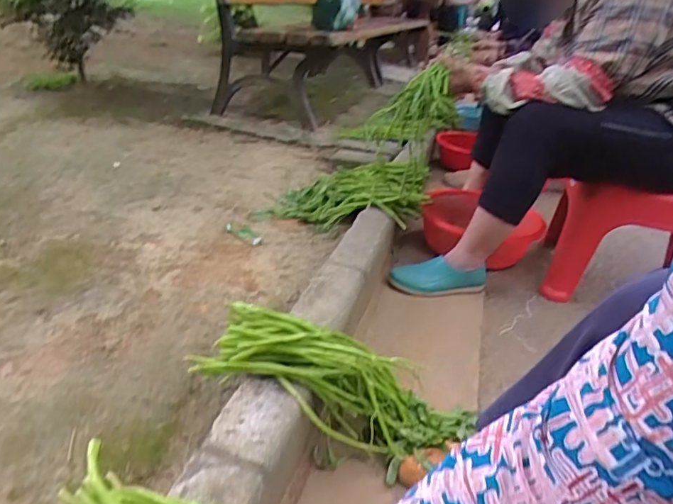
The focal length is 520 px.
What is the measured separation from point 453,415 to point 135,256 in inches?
29.02

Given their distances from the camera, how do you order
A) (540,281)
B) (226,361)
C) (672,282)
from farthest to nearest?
1. (540,281)
2. (226,361)
3. (672,282)

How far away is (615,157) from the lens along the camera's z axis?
1.130m

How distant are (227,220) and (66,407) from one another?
772mm

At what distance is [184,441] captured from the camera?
2.251ft

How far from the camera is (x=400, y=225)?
4.582 ft

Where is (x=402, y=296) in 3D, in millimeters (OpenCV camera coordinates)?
(161, 109, 1258)

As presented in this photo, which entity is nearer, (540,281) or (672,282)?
(672,282)

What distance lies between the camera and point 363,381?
756 mm

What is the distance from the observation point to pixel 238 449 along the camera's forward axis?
608 millimetres

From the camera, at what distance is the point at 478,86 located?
1199 mm

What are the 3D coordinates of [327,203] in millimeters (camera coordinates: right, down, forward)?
(-25, -138, 1453)

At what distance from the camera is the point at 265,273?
1145 millimetres

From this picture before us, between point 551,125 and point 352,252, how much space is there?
1.683 ft

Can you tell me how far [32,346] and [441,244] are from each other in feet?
3.594

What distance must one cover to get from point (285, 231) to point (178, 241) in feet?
0.919

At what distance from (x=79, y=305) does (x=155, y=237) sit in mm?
321

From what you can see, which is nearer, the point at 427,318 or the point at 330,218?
the point at 427,318

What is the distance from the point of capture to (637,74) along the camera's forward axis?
1.120 metres

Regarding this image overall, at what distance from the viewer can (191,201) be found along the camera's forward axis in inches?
57.63

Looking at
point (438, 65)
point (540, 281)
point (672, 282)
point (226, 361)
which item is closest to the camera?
point (672, 282)

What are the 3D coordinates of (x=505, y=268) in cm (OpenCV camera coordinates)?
(47.7, 4.6, 145.6)

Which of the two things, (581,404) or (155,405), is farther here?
(155,405)
